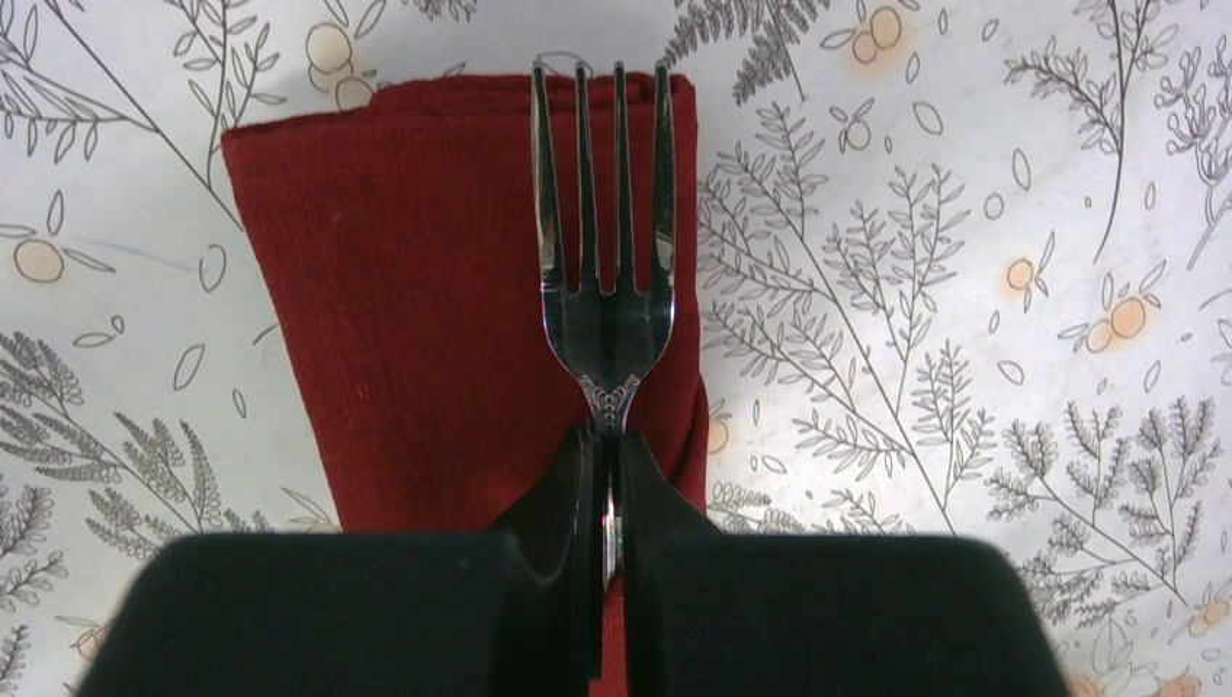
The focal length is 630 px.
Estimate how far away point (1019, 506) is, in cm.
19.9
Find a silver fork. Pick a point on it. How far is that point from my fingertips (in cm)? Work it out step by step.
Where the fingertips would meet: pixel (609, 434), depth ~ 14.9 cm
Silver fork: pixel (605, 323), depth ~ 12.2 cm
Ahead = object depth - fingertip depth = 12.2 - 14.9 = -2.7 cm
Right of the fingertips ~ -0.1 cm
Down from the fingertips ~ -2.5 cm
Straight-line distance = sqrt(ahead**2 + right**2 + down**2) = sqrt((-2.7)**2 + (-0.1)**2 + (-2.5)**2) = 3.7 cm
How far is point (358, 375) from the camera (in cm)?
12.5
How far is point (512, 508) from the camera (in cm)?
9.3
